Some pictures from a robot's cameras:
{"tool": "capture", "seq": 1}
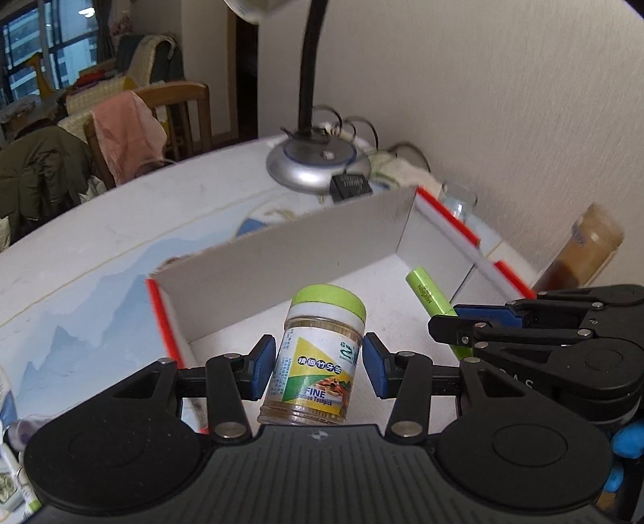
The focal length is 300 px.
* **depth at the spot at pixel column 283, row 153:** 18.8 inches
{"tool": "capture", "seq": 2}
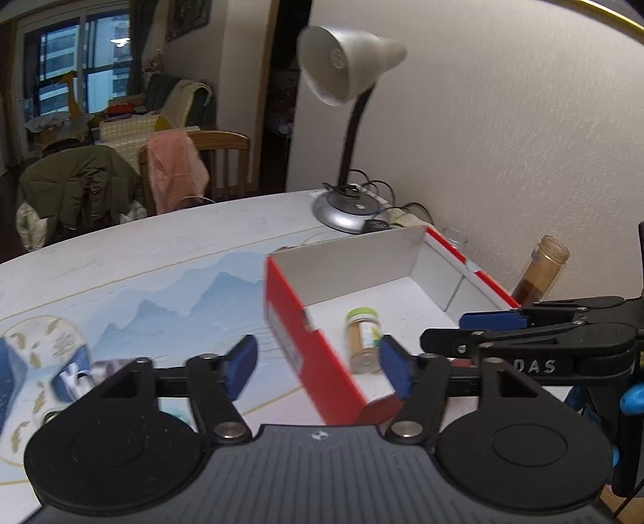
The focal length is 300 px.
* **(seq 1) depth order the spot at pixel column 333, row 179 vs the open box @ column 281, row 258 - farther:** The spot at pixel column 333, row 179
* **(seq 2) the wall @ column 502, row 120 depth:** 20.1 inches
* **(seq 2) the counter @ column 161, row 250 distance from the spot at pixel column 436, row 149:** 26.4 inches
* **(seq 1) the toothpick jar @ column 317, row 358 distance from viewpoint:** 5.1 inches
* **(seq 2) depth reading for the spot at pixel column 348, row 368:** 14.4 inches
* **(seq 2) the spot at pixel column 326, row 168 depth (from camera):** 41.6 inches
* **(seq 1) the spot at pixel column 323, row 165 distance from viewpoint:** 18.0 inches
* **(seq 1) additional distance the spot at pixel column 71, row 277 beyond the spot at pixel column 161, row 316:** 5.1 inches
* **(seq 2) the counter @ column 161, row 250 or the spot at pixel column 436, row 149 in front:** The counter @ column 161, row 250
